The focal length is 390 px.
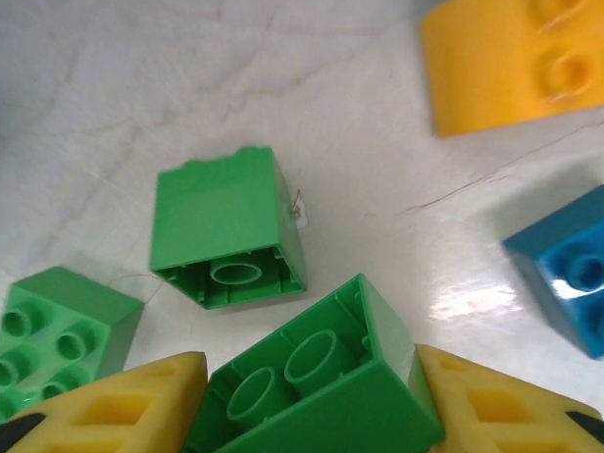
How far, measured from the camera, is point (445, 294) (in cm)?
11.5

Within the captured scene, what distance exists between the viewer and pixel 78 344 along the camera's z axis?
107 millimetres

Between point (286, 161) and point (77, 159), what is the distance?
65 mm

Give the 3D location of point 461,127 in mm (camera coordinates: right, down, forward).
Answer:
(40, -25, 97)

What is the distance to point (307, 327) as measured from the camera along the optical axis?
90mm

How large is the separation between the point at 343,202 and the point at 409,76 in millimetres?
39

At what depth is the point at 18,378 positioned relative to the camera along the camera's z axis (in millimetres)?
106

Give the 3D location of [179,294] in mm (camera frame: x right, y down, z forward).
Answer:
(-39, 22, 122)

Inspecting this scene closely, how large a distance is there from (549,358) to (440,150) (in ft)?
0.233

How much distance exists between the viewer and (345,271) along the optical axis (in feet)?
0.380

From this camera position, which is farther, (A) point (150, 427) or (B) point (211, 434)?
(B) point (211, 434)

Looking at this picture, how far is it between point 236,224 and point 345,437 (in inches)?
1.98

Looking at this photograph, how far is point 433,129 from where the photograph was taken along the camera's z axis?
4.22 inches

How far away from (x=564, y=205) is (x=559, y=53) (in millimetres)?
44

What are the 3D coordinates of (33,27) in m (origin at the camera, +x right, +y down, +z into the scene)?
(-0.079, -0.058, 0.112)

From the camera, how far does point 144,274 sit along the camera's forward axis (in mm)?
122

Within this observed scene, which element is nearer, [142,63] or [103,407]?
[103,407]

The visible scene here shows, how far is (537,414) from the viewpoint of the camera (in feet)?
0.206

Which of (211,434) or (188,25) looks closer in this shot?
(211,434)

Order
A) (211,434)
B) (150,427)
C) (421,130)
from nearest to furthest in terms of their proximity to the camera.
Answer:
(150,427) < (211,434) < (421,130)

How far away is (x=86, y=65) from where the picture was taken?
11.2cm

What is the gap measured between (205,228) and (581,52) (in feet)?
0.302

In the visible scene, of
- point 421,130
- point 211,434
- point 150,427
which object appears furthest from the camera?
point 421,130
